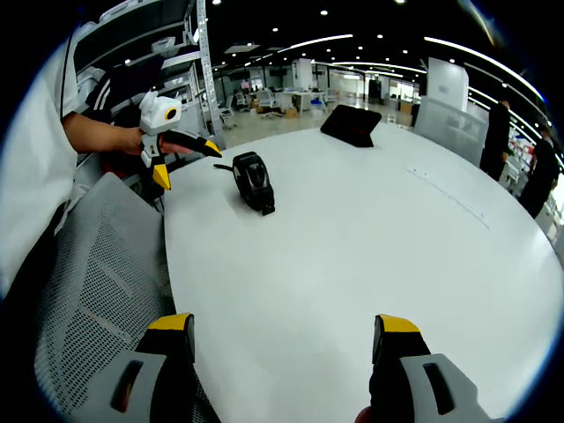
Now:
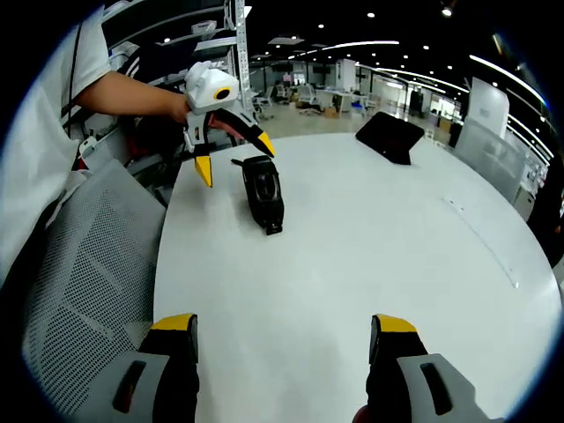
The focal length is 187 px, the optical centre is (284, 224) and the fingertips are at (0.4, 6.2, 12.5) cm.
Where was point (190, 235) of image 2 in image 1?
[194, 230]
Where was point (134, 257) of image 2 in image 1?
[141, 261]
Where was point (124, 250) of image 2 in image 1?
[131, 255]
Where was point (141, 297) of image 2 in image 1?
[154, 298]
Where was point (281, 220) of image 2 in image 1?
[273, 201]
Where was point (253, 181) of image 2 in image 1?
[245, 172]
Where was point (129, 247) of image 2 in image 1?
[134, 252]
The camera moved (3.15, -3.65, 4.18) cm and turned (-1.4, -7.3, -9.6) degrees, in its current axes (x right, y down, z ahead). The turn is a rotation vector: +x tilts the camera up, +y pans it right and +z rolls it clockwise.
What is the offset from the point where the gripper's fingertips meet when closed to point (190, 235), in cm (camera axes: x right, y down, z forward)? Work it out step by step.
In image 1: (194, 230)
Lens distortion: small
Corrected for the turn = (194, 230) rotated by (1.4, 7.3, 9.6) degrees = (222, 213)
Shift in x = 222 - 190 = 32 px
Pixels from centre = 222 - 284 = -62 px
Depth = (focal length * move right - pixels from centre * move ahead) / shift = (187 * 3.15 - (-62) * 4.18) / 32 = (589.05 - (-259.16)) / 32 = 848.21 / 32 = 26.5 cm
Right of the camera: about -14.6 cm
Down from the camera: about 1.7 cm
From the fingertips = (right, down, depth) - fingertips = (-14.6, 1.7, 26.5) - (0.4, 6.2, 12.5) = (-15.0, -4.5, 14.0) cm
If I closed now, would that point be between the fingertips? no
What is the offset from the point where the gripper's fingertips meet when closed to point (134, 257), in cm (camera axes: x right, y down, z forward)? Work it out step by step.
In image 1: (141, 261)
Lens distortion: too large to triangulate
Depth by eye: about 21.4 cm
Right of the camera: about -23.0 cm
Down from the camera: about 5.0 cm
From the fingertips = (right, down, depth) - fingertips = (-23.0, 5.0, 21.4) - (0.4, 6.2, 12.5) = (-23.4, -1.2, 8.9) cm
If I closed now, would that point be between the fingertips? no
